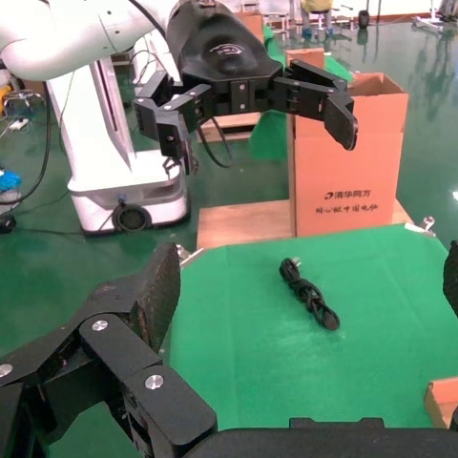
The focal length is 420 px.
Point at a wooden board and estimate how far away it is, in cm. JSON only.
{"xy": [247, 223], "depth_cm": 244.3}
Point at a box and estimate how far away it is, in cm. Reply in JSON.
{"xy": [345, 180], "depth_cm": 169.0}
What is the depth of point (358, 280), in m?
0.876
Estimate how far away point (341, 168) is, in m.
1.655
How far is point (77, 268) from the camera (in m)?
2.244
